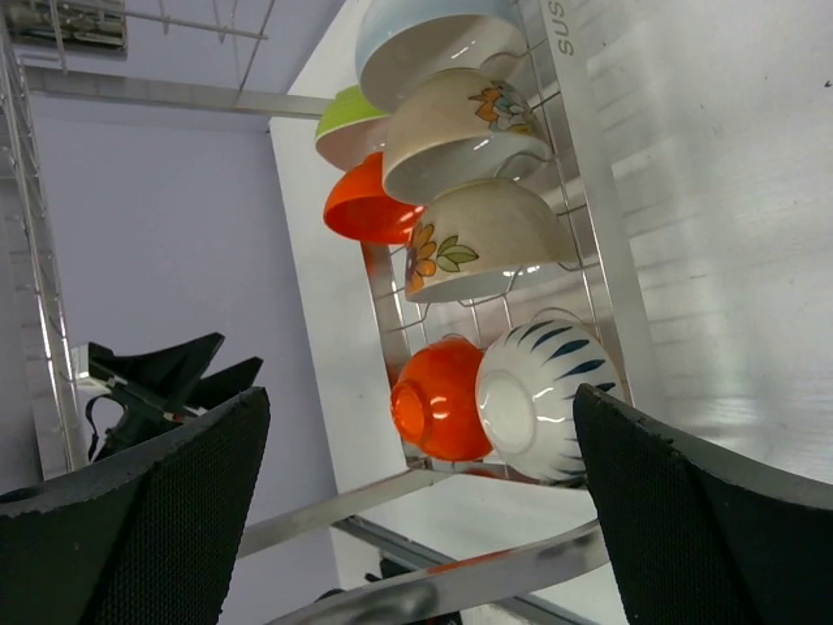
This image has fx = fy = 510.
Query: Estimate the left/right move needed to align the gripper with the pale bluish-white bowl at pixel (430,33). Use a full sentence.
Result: The left/right gap between the gripper fingers and the pale bluish-white bowl at pixel (430,33) measures 0.3 cm to the right.
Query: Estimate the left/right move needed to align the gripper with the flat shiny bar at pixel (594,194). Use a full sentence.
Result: The left/right gap between the gripper fingers and the flat shiny bar at pixel (594,194) measures 9.7 cm to the right.
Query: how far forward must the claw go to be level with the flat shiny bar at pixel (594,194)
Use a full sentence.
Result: Along the gripper's pointing direction, the flat shiny bar at pixel (594,194) lies ahead of the fingertips by 16.2 cm.
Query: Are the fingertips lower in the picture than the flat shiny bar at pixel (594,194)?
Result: Yes.
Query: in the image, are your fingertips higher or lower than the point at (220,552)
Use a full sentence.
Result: In the image, the fingertips appear higher than the point at (220,552).
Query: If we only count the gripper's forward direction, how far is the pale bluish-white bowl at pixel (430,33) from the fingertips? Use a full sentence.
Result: The forward offset of the pale bluish-white bowl at pixel (430,33) from the gripper's fingertips along the gripper's axis is 25.6 cm.
